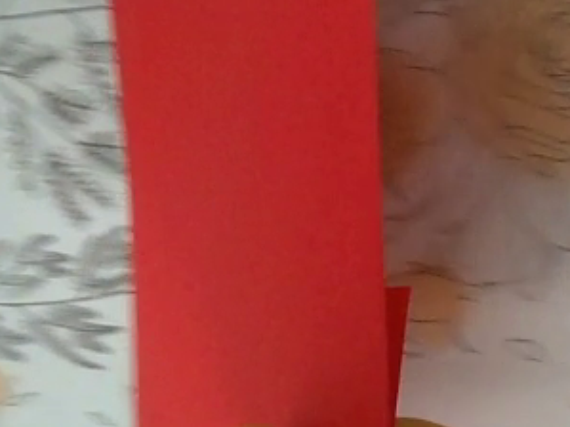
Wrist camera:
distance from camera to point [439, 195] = 141 mm
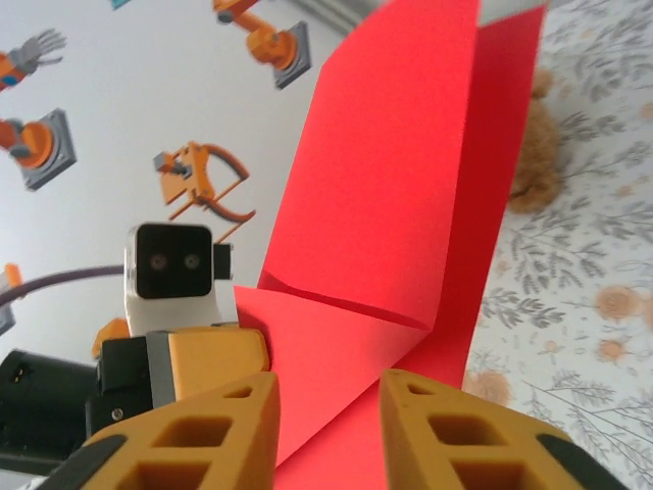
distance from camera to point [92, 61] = 592 mm
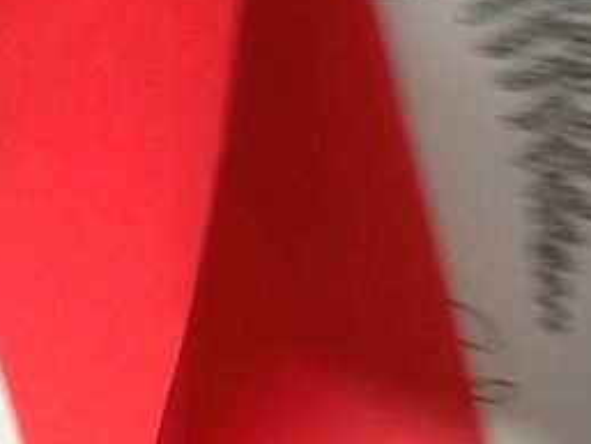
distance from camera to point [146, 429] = 143 mm
